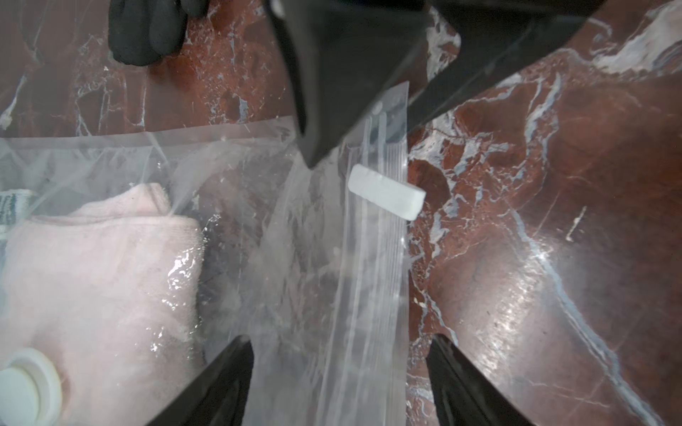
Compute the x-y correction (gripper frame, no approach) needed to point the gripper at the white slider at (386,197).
Shift 0.028 m to the right and 0.030 m up.

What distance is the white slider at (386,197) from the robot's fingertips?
I estimate 0.081 m.

